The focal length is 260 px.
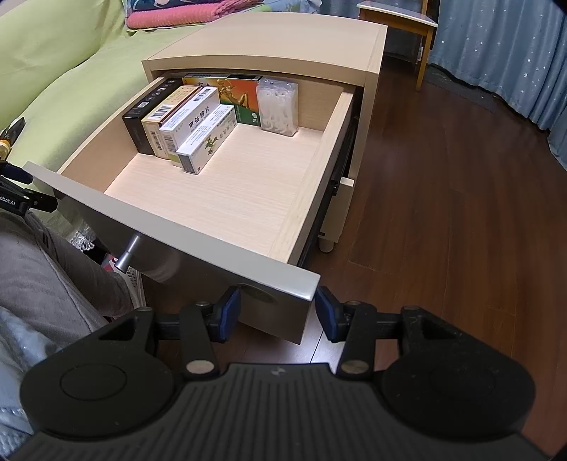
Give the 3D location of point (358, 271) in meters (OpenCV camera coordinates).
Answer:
(0.229, 0.076, 0.733)

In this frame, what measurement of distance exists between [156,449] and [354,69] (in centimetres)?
38.5

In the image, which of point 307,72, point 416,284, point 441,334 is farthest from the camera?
point 416,284

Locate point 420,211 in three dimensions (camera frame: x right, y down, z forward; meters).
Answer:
(0.484, -0.106, 0.824)

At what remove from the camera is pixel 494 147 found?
1010mm

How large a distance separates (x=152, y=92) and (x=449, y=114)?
57.29 inches

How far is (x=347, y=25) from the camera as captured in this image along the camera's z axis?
0.433 meters

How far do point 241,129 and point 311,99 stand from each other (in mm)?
123

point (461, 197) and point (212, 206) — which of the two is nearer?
point (212, 206)

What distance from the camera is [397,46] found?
1343 millimetres

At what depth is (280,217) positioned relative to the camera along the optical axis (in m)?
0.316

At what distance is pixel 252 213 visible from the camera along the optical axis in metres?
0.322

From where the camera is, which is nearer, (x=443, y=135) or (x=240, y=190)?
(x=240, y=190)

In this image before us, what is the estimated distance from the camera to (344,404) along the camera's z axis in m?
0.049

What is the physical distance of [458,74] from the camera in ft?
4.291

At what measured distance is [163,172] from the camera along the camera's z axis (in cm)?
37.0

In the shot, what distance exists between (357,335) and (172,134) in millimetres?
350

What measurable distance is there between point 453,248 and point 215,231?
2.527 feet

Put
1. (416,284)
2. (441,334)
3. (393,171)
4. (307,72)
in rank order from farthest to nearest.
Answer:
1. (393,171)
2. (416,284)
3. (307,72)
4. (441,334)

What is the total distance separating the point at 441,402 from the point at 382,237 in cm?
79.4

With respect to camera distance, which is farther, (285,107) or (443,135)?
(443,135)

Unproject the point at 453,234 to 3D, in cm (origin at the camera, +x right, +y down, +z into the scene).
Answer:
(58.5, -3.1, 77.1)

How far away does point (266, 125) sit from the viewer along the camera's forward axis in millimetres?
388
